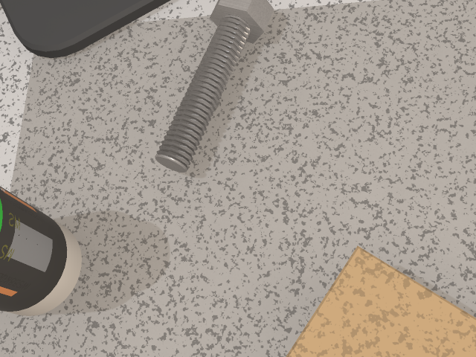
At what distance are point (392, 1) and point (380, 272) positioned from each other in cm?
14.9

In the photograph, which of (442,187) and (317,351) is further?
(442,187)

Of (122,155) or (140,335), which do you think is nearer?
(140,335)

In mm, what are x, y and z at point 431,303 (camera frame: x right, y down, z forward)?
(62, 41, 176)

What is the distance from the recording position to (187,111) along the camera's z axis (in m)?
0.241

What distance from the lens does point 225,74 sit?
0.251 meters

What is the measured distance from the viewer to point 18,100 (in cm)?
28.1

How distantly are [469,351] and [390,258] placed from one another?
0.191 feet

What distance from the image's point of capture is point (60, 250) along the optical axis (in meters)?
0.224

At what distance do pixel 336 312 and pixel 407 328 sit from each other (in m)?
0.023

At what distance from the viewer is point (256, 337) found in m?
0.220

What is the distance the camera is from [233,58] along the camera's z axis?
0.251 m

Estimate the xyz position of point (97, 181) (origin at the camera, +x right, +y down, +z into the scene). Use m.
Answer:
(-0.066, 0.002, 0.256)

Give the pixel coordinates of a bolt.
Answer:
(212,77)

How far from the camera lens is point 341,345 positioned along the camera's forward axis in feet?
0.576

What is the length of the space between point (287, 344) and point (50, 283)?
0.098 meters

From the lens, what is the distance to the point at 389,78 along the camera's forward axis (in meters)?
0.252

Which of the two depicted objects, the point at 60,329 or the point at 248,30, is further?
the point at 248,30
